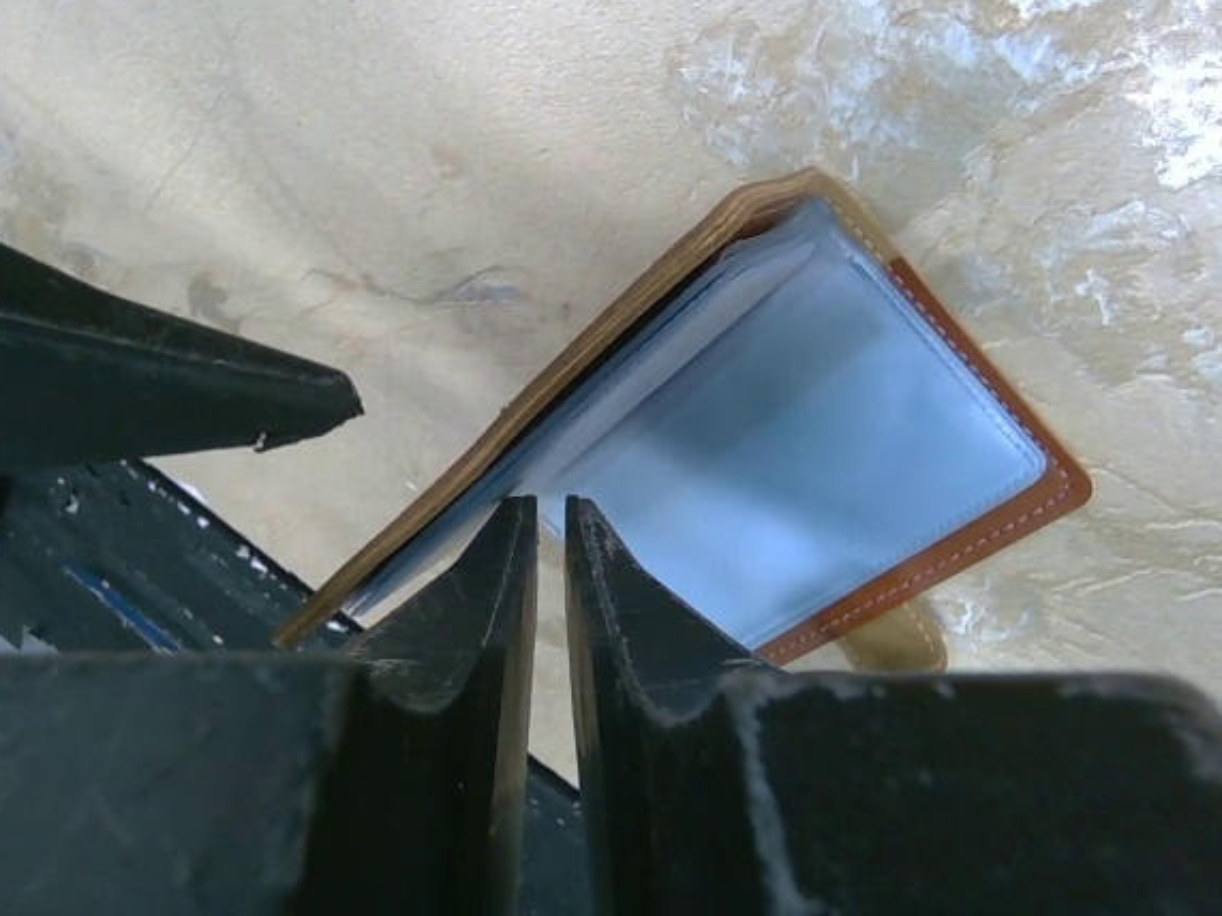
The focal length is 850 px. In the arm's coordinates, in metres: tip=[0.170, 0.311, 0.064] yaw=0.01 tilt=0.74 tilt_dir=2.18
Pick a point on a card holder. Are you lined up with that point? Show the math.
Card holder: pixel (790, 433)
Spot straight below the gripper: (644, 442)
Gap right in the picture ≈ 0.032 m
Gap up in the picture ≈ 0.006 m
Picture right, in the arm's axes = (cos(yaw), sin(yaw)) = (cos(0.01), sin(0.01)) = (1.000, 0.010)
Picture up, in the arm's axes = (-sin(yaw), cos(yaw)) = (-0.010, 1.000)
Move = gap right * picture right + gap up * picture up = 0.032 * (1.000, 0.010) + 0.006 * (-0.010, 1.000) = (0.032, 0.006) m
Target = tip + move = (0.170, 0.311) + (0.032, 0.006) = (0.202, 0.317) m
Distance to move = sqrt(0.032^2 + 0.006^2) = 0.033 m
Lined up (within 0.02 m)? 0.033 >= 0.02, so no
